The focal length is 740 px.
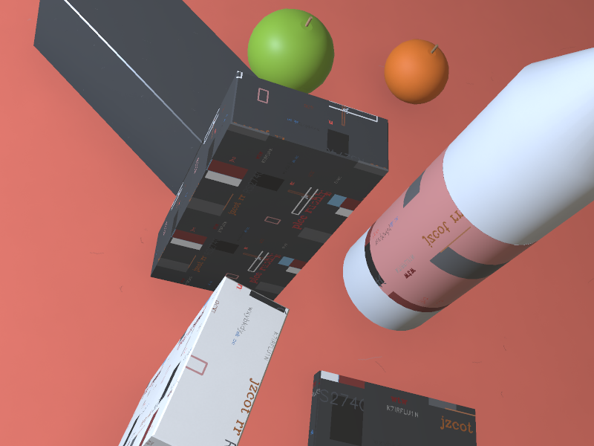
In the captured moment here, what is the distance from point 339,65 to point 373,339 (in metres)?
0.286

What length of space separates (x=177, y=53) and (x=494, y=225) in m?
0.266

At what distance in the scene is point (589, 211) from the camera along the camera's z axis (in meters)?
0.768

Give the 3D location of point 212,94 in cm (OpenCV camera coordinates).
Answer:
(-6.3, -9.5, 54.9)

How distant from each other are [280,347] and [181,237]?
0.123 metres

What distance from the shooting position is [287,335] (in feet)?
1.843

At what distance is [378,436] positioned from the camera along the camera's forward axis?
537 mm

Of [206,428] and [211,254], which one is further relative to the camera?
[211,254]

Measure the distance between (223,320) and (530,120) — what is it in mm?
206

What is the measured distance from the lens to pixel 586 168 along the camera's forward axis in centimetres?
41.2

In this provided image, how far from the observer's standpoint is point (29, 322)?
49.2 cm

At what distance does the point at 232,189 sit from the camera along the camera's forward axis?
43.9 cm

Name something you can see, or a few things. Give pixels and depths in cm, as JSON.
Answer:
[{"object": "box", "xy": [269, 187], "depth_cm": 43.6}]

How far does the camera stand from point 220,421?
32.7 cm

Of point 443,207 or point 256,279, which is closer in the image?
point 443,207

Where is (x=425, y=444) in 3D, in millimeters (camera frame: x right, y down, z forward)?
(95, 164, 548)

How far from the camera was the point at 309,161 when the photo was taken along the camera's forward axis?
16.22 inches

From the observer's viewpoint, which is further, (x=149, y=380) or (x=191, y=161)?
(x=191, y=161)
